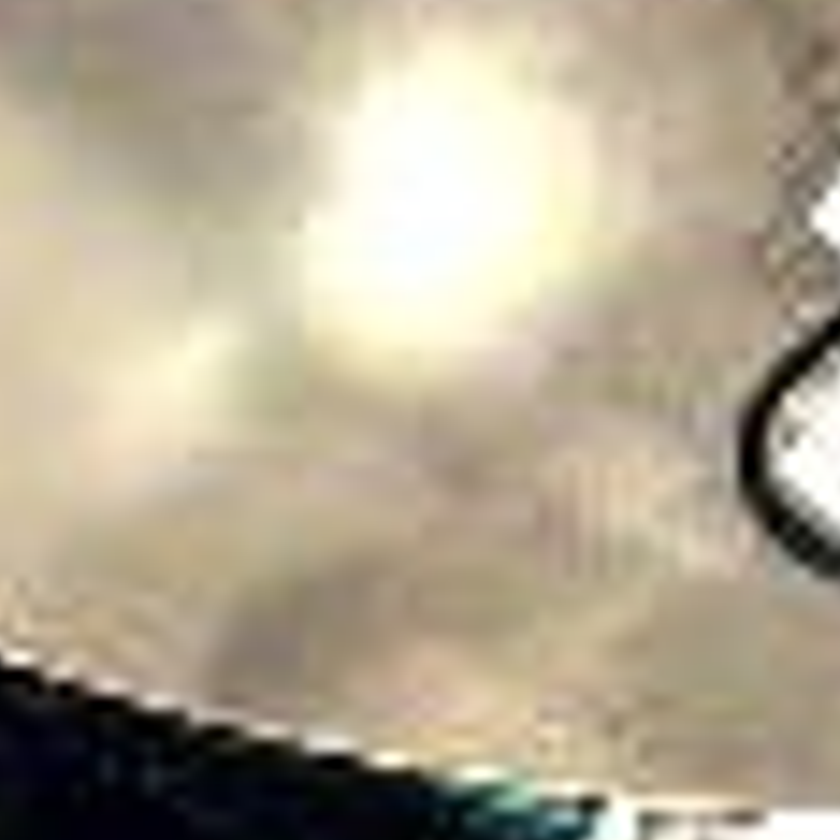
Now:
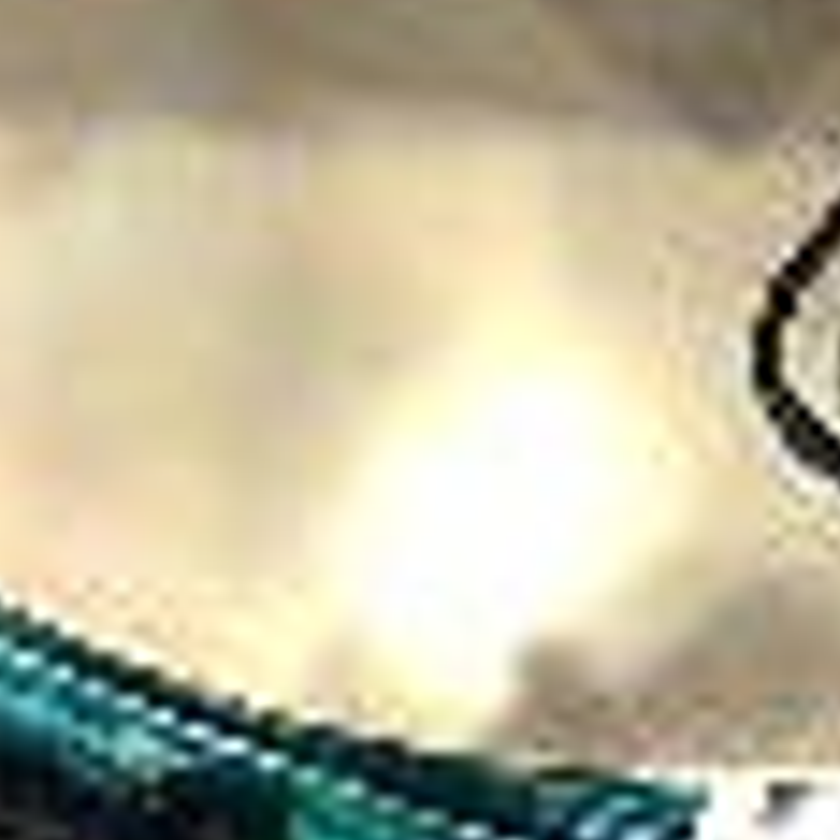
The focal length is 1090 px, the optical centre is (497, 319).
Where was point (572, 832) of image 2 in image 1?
hidden
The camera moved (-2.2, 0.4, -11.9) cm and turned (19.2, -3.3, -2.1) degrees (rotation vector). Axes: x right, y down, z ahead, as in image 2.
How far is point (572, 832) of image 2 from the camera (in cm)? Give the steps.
In image 1: hidden, so can't triangulate
Depth by eye ≈ 32.7 cm
